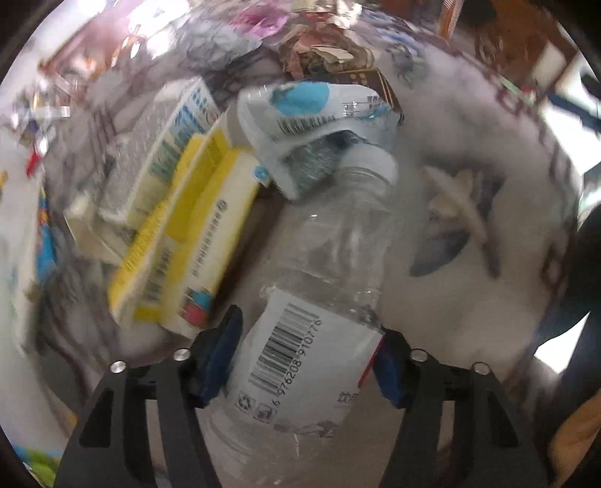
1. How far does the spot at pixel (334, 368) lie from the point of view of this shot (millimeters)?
Approx. 84 mm
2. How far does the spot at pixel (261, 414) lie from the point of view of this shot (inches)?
Approx. 3.0 in
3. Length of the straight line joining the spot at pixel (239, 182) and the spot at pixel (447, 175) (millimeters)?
Approx. 159 mm
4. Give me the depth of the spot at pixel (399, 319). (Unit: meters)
Approx. 0.138 m
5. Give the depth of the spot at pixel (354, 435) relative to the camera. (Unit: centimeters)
Approx. 12.4 cm
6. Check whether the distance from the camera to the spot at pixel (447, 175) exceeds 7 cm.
Yes
